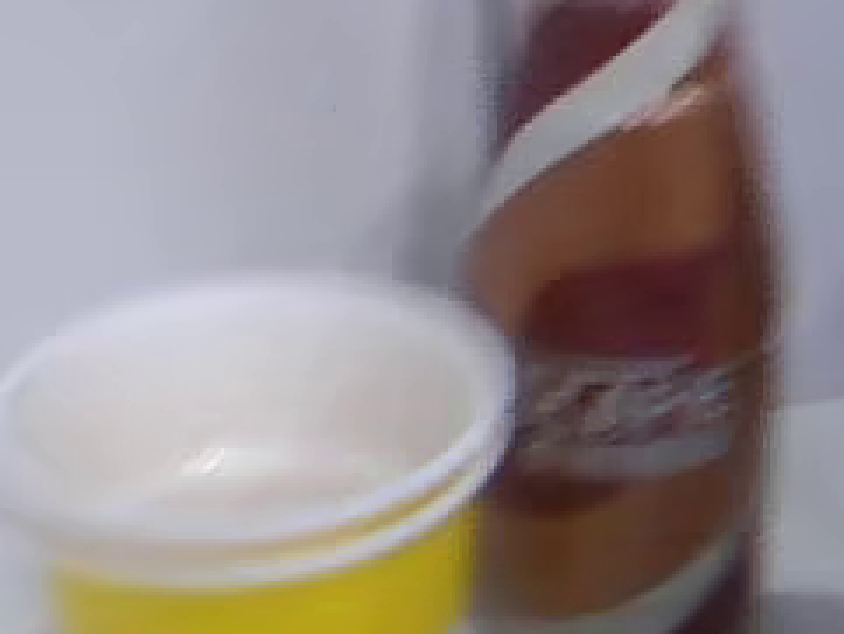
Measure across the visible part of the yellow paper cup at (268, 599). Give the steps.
Actual size: about 5.6 cm
Opposite edges: (48, 559), (451, 633)
Size in pixels = sqrt((451 - 48)^2 + (633 - 559)^2) = 410 px
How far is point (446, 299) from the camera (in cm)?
36.5
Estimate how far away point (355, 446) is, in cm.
26.1
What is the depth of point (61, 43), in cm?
32.1
